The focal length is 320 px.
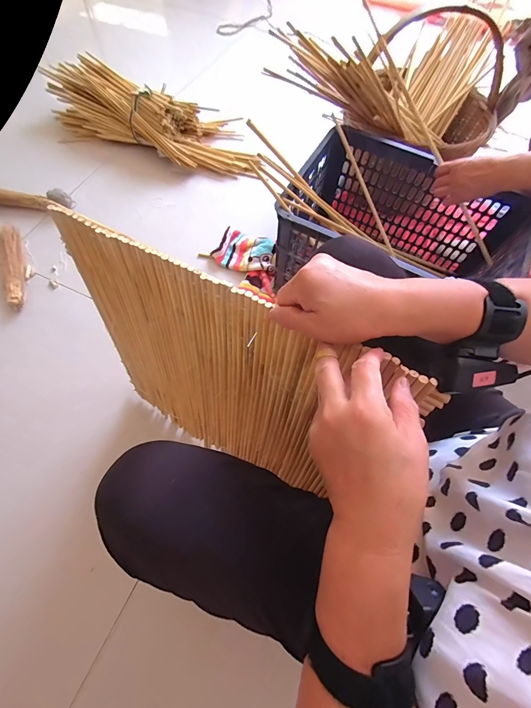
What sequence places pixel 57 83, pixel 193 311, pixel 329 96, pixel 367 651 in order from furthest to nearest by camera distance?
1. pixel 57 83
2. pixel 329 96
3. pixel 193 311
4. pixel 367 651

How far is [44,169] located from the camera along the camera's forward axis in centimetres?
110.8

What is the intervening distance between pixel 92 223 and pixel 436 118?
1.038 m

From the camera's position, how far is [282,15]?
1.409 meters

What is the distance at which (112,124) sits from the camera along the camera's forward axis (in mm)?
1038

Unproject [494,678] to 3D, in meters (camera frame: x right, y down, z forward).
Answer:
(0.115, 0.163, 0.160)

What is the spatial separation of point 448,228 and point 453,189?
23.1 centimetres

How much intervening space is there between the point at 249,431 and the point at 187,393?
13.1 cm

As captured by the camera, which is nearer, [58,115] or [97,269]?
[97,269]

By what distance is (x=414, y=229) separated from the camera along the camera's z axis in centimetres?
85.5

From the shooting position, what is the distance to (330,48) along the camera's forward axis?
1230mm

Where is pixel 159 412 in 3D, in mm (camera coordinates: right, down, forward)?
(-242, 134, 733)

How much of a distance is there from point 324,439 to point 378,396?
0.158 ft

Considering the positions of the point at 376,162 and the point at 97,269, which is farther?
the point at 376,162

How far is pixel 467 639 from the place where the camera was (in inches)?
7.28

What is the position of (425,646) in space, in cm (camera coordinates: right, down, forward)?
(10.3, 18.8, 20.5)

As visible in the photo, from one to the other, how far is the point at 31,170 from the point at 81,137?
0.213 m

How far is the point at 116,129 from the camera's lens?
1.047 meters

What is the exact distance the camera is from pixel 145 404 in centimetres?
74.2

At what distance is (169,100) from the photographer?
95.7 cm

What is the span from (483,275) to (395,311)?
65.6cm

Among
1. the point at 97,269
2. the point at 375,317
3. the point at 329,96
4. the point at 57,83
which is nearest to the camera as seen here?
the point at 375,317

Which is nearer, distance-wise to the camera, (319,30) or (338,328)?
(338,328)
